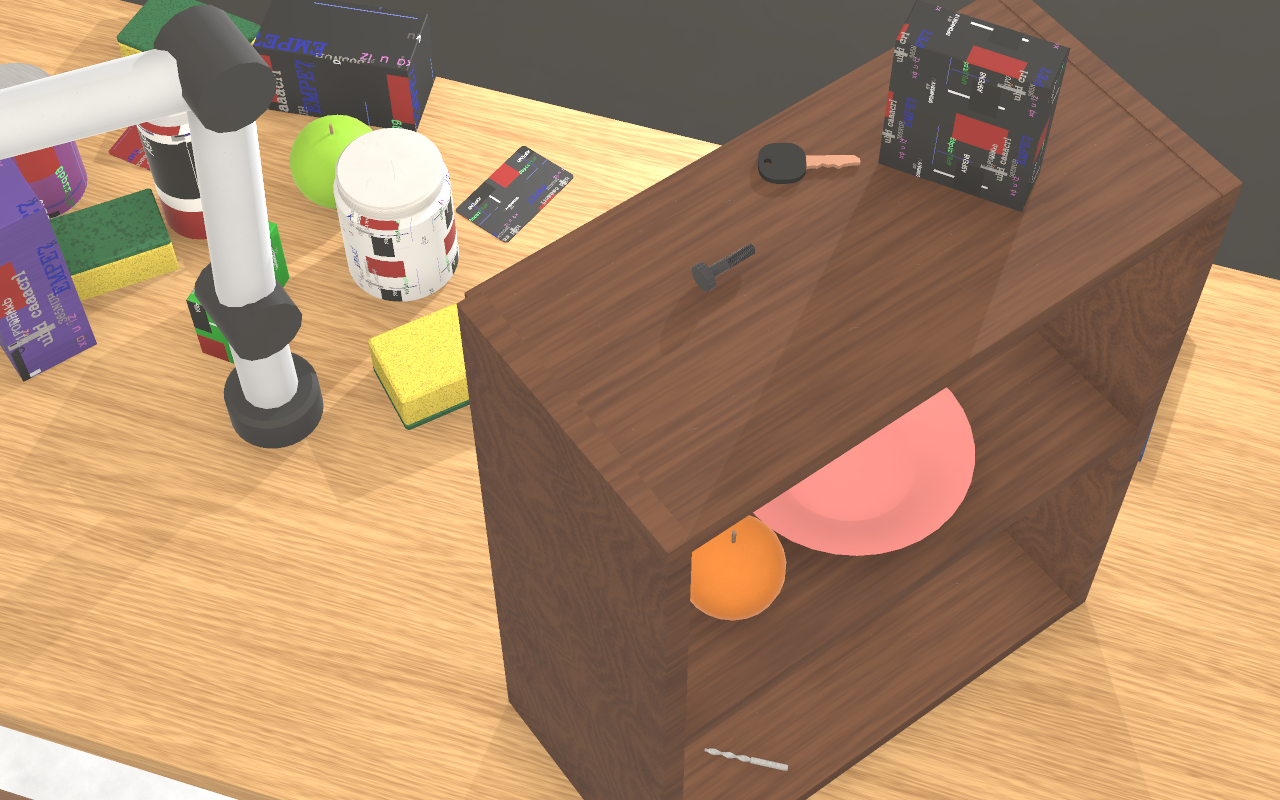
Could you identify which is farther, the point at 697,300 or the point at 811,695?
the point at 811,695

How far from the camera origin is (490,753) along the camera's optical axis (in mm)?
1372

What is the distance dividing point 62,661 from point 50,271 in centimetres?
27.9

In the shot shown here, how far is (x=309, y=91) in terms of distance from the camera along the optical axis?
1656mm

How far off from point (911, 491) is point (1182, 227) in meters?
0.242

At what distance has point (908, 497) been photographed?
1.202m

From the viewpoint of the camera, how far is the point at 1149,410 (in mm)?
1222

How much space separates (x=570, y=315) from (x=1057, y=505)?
19.17 inches

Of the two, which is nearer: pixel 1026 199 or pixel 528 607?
pixel 1026 199

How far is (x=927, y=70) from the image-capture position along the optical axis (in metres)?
0.992

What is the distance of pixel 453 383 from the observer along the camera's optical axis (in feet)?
4.899

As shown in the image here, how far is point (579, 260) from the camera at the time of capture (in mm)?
1028

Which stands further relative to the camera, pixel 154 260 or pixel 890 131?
pixel 154 260

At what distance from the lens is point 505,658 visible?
133.3 centimetres

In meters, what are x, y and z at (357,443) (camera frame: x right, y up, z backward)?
(-0.207, -0.032, -1.508)

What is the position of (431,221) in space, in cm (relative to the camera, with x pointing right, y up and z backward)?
(-15.3, 13.1, -151.0)

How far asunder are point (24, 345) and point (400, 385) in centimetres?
28.1
